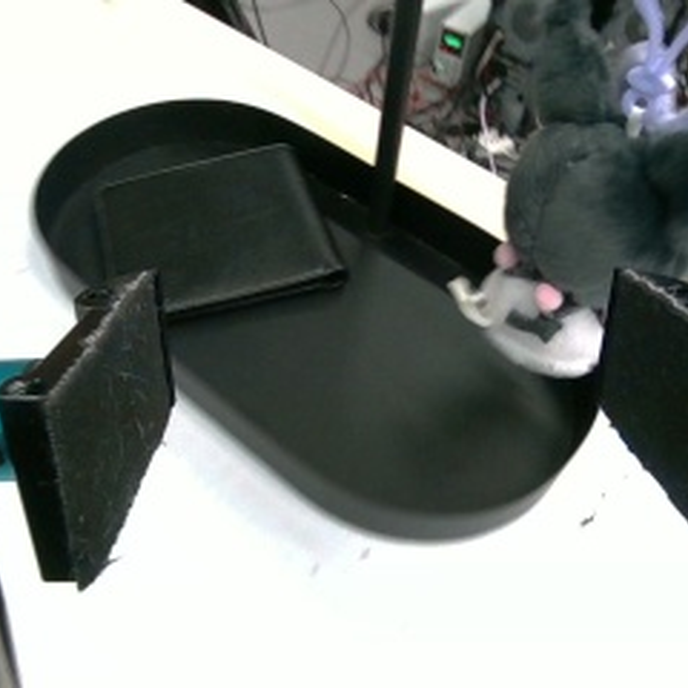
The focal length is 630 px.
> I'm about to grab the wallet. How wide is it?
10.9 cm.
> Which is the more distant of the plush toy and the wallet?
The wallet.
